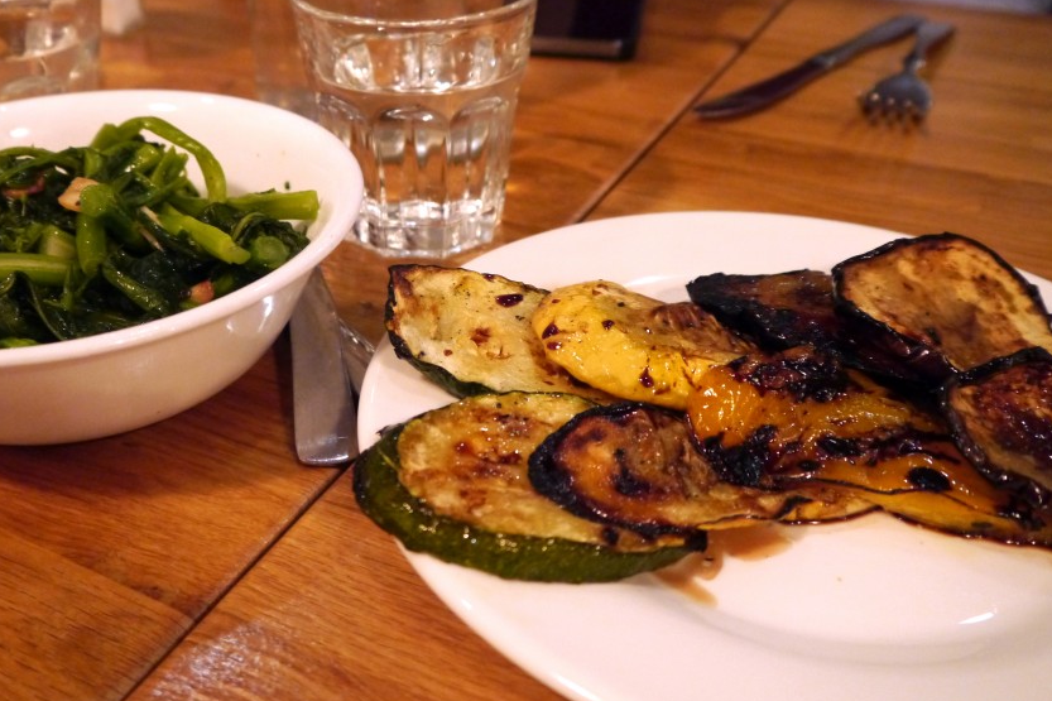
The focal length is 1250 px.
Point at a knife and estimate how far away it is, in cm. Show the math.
Location: (805, 71)
Opposite edges: (704, 116), (921, 17)
Size in the image = sqrt((921 - 704)**2 + (116 - 17)**2) = 239 px
Actual size ~ 11.2 cm
Distance from the camera = focal length * actual size / size in the image = 1250 * 11.2 / 239 = 58.6 cm
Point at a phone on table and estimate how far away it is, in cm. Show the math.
Location: (589, 18)
Opposite edges: (534, 22), (643, 13)
Size in the image = sqrt((643 - 534)**2 + (22 - 13)**2) = 109 px
Actual size ~ 5.6 cm
Distance from the camera = focal length * actual size / size in the image = 1250 * 5.6 / 109 = 64.2 cm
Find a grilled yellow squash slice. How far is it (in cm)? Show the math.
Location: (633, 341)
Opposite edges: (532, 320), (752, 351)
Size in the image = sqrt((752 - 532)**2 + (351 - 320)**2) = 222 px
Actual size ~ 6.2 cm
Distance from the camera = focal length * actual size / size in the image = 1250 * 6.2 / 222 = 34.9 cm
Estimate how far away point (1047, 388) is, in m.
0.326
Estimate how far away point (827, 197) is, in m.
0.494
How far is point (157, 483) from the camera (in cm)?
35.7
